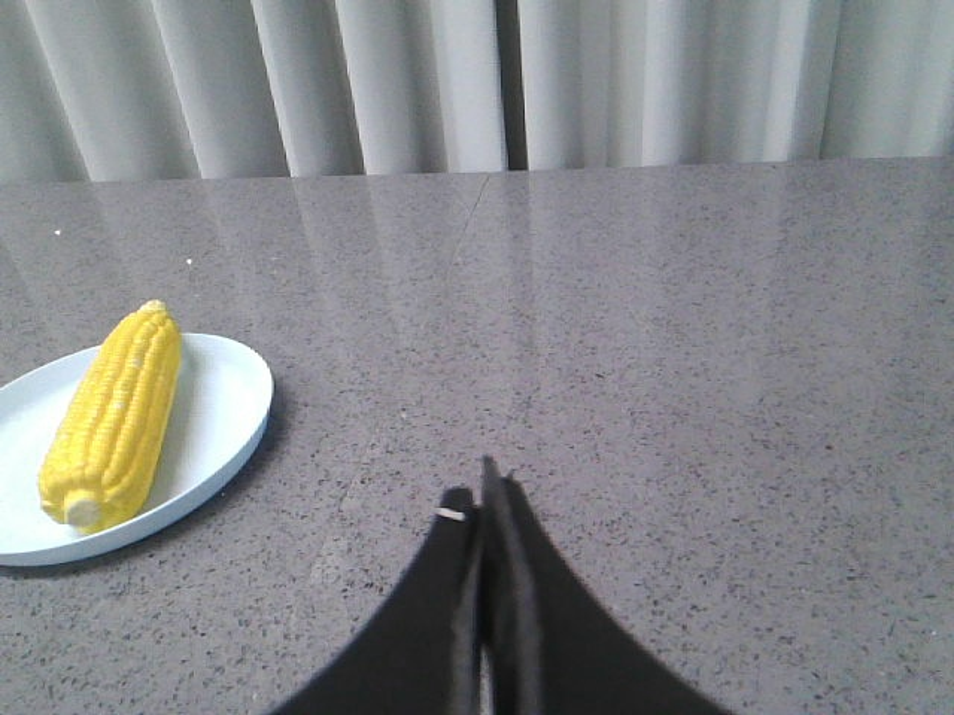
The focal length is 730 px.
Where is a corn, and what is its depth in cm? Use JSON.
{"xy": [97, 472], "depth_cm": 34.2}
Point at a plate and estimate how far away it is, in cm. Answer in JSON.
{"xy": [224, 393], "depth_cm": 44.6}
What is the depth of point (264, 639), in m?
0.302
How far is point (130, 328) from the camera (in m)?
0.437
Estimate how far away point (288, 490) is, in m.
0.376
